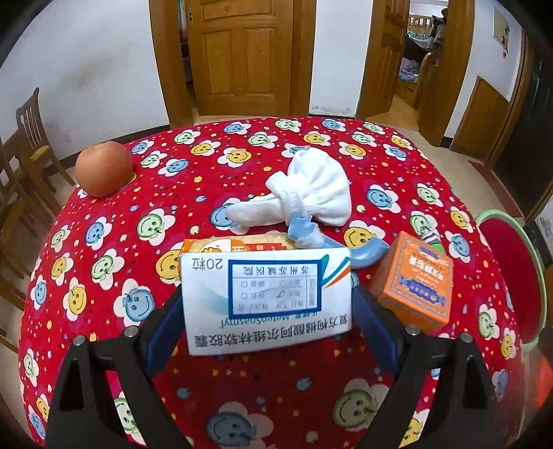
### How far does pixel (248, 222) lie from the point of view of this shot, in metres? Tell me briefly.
Roughly 0.145m.

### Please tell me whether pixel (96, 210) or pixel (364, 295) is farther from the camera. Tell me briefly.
Pixel (96, 210) is the more distant one.

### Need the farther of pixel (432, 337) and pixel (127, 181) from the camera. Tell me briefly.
Pixel (127, 181) is further.

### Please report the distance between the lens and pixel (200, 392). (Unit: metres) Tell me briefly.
About 0.093m from the camera.

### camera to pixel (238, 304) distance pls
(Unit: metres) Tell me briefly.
That's 0.089m.

